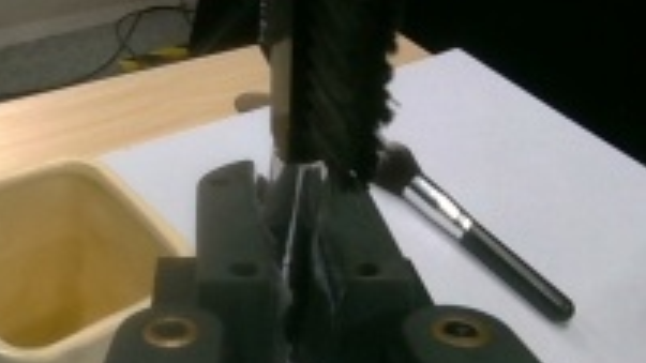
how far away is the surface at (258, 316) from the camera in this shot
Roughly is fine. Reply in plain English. Seen from the camera, the surface at (258, 316) lies at a depth of 79 millimetres.
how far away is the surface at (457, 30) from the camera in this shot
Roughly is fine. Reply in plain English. The z-distance from the camera to the surface at (457, 30) is 1320 millimetres.
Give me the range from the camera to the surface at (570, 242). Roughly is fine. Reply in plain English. Relative to the camera, the surface at (570, 242) sits at a depth of 524 millimetres.
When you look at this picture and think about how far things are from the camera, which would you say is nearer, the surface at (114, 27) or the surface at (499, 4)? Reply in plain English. Looking at the surface at (114, 27) and the surface at (499, 4), what sits nearer the lens is the surface at (499, 4).
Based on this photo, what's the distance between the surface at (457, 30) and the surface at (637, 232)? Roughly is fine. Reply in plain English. The distance separating the surface at (457, 30) and the surface at (637, 232) is roughly 822 millimetres.
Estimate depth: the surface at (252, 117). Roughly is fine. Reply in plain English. By my estimate, the surface at (252, 117) is 521 millimetres from the camera.
